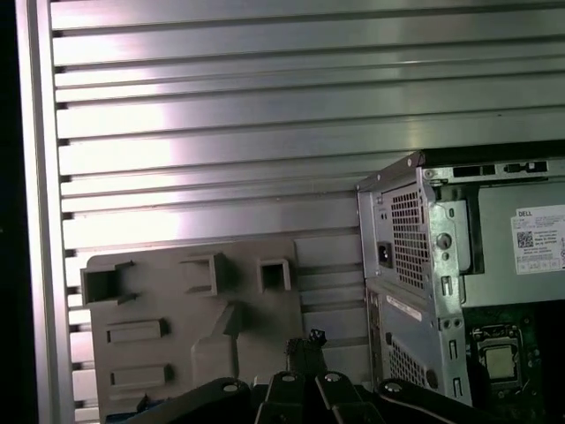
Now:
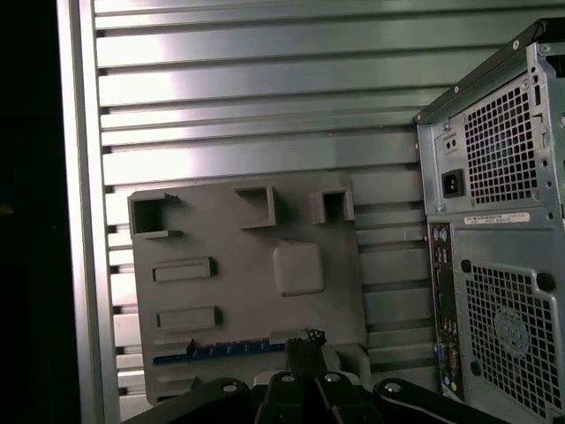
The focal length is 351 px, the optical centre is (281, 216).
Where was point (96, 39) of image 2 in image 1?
[57, 110]
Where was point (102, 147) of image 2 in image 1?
[62, 214]
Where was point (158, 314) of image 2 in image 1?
[112, 373]
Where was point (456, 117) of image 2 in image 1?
[386, 194]
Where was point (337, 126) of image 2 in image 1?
[283, 193]
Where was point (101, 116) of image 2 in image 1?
[61, 184]
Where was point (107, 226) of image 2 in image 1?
[67, 288]
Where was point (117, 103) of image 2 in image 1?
[77, 172]
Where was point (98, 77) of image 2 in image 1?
[58, 147]
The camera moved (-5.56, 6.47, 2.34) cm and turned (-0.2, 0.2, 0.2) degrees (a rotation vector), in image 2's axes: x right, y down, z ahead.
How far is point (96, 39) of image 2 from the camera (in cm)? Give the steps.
Same point in image 1: (57, 110)
Lens distortion: small
Without the rotation = (57, 110) rotated by (0.2, -0.2, -0.2) degrees = (55, 109)
Disparity in y = 109 - 39 = 70 px
Pixels from centre = 109 - 216 = -107 px
Depth = (focal length * move down - pixels from centre * move ahead) / disparity = (351 * 6.47 - (-107) * 2.34) / 70 = (2270.97 - (-250.38)) / 70 = 2521.35 / 70 = 36.0 cm
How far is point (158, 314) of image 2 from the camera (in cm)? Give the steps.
Same point in image 1: (112, 373)
Lens distortion: small
Without the rotation = (112, 373) rotated by (0.2, -0.2, -0.2) degrees = (111, 372)
Disparity in y = 372 - 314 = 58 px
Pixels from centre = 372 - 216 = 156 px
Depth = (focal length * move down - pixels from centre * move ahead) / disparity = (351 * 6.47 - 156 * 2.34) / 58 = (2270.97 - 365.04) / 58 = 1905.93 / 58 = 32.9 cm
